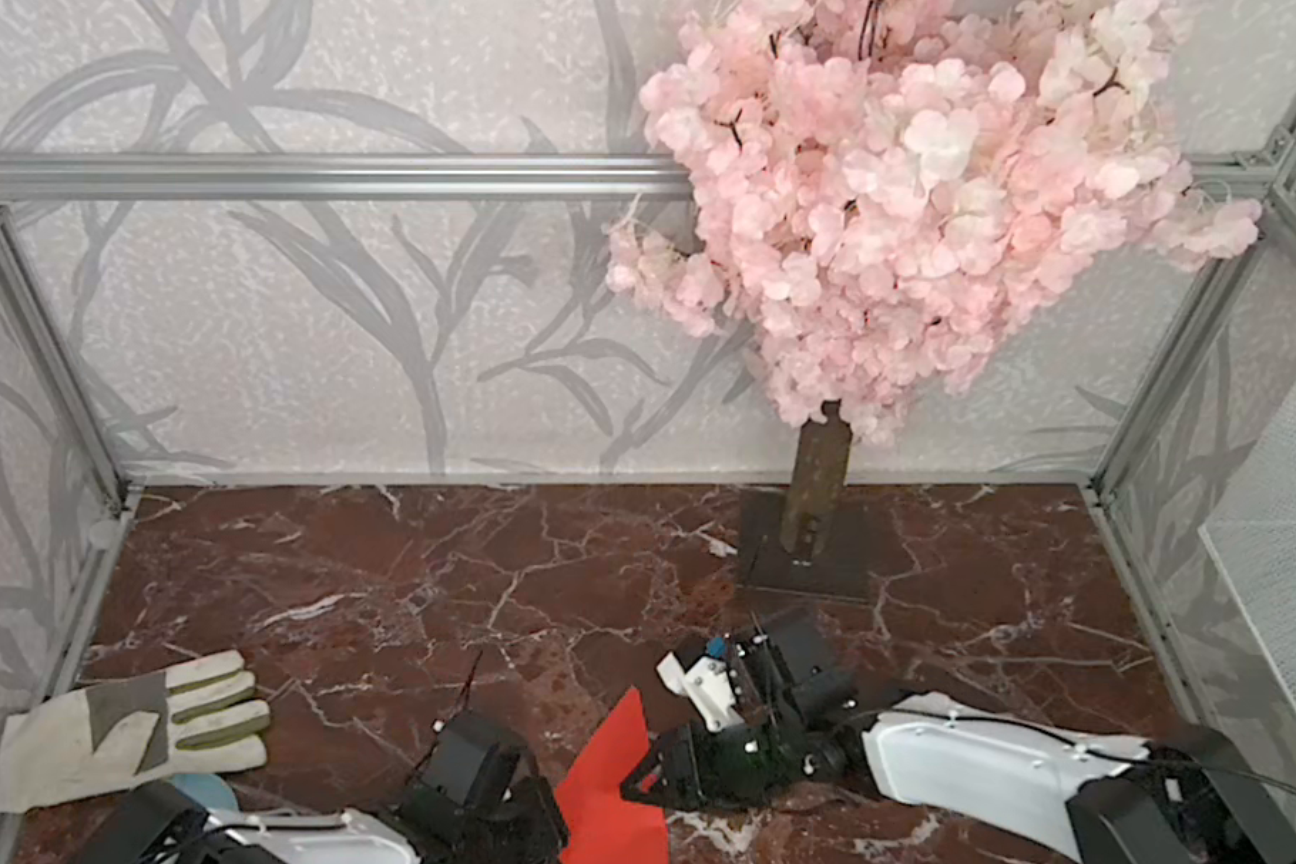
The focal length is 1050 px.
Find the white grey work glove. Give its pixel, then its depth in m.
(202, 716), 1.019 m
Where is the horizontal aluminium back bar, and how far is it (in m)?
(9, 180), 0.954 m
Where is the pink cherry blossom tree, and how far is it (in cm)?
(900, 168), 61.0 cm
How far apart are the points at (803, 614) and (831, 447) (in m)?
0.311
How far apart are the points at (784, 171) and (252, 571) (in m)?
0.708
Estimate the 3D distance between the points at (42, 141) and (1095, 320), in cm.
106.2
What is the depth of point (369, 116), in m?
0.940
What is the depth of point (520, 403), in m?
1.191
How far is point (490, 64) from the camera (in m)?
0.909
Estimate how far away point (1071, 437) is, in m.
1.241
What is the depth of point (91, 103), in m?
0.925
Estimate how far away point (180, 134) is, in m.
0.953
